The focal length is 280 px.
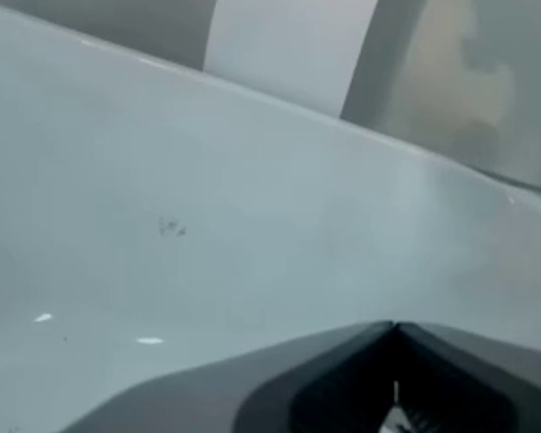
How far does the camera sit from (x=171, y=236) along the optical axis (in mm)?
430

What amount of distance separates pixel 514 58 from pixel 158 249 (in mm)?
820

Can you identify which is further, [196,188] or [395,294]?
[395,294]

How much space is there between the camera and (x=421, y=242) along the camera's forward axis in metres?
0.40

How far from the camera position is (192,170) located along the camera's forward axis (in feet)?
1.27

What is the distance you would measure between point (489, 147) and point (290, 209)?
59.1 centimetres

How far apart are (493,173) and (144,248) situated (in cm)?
84.3

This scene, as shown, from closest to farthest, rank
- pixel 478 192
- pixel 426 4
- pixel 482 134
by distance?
pixel 478 192 < pixel 426 4 < pixel 482 134

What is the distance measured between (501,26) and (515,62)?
104 millimetres

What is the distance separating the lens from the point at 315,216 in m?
0.41

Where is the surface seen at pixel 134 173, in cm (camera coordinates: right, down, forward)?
(-18.4, -5.3, 39.0)

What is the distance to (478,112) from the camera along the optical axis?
51.4 centimetres

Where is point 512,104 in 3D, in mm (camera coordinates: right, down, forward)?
(587, -284, 485)

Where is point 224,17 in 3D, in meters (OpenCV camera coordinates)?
(-0.078, -0.249, 0.328)

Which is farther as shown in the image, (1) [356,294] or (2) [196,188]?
(1) [356,294]

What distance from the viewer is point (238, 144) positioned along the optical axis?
14.50 inches

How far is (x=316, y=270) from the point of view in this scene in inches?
17.67

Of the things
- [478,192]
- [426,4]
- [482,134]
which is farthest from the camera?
[482,134]

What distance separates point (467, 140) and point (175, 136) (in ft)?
2.12

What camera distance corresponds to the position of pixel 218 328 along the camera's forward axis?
1.564 feet

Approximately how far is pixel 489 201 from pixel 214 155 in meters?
0.41

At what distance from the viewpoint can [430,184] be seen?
0.36 m

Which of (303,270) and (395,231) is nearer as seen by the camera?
(395,231)
